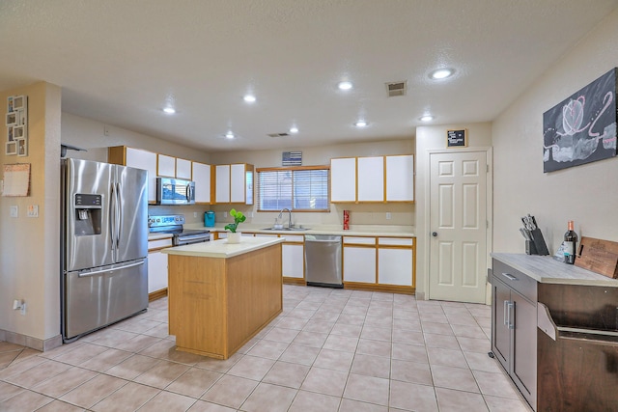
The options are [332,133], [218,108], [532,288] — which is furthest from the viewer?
[332,133]

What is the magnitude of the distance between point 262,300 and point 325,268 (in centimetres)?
168

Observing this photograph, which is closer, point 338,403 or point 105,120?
point 338,403

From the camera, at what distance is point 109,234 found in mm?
3068

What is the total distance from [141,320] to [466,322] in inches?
145

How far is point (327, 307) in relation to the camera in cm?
371

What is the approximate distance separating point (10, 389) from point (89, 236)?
1307mm

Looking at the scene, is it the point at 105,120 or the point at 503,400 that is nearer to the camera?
the point at 503,400

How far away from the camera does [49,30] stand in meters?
1.82

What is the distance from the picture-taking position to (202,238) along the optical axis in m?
4.77

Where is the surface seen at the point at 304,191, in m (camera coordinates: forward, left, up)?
(5.37, 0.08, 0.27)

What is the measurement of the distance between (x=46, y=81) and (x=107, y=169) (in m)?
0.90

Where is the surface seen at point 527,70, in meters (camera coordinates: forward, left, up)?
(2.36, -1.81, 1.12)

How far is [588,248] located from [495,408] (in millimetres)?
1168

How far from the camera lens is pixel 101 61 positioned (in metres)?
2.22

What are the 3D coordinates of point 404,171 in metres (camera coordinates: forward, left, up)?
(4.49, -1.50, 0.55)

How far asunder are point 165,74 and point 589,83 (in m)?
3.11

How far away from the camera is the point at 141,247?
347cm

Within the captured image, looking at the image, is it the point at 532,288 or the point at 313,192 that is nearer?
the point at 532,288

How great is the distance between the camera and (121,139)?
4094 millimetres

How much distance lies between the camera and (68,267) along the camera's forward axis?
2717mm

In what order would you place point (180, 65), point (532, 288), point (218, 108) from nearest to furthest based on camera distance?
point (532, 288) → point (180, 65) → point (218, 108)

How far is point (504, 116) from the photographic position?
3.29m
